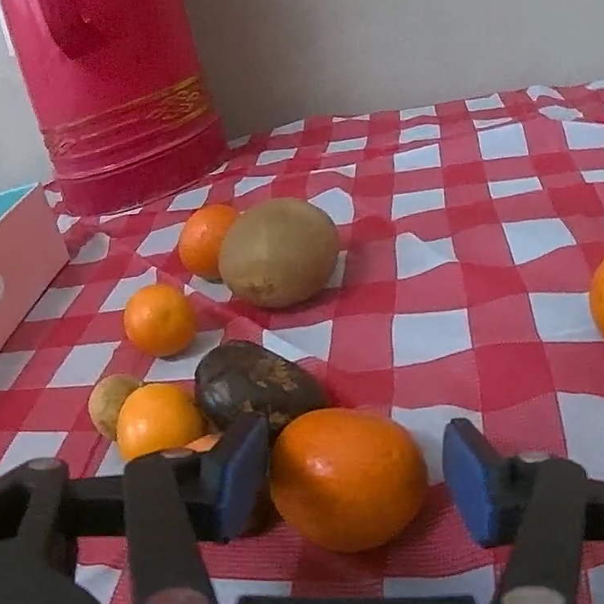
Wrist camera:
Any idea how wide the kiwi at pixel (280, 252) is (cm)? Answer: Around 4.9 centimetres across.
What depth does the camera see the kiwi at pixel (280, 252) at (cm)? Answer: Approximately 25.0 centimetres.
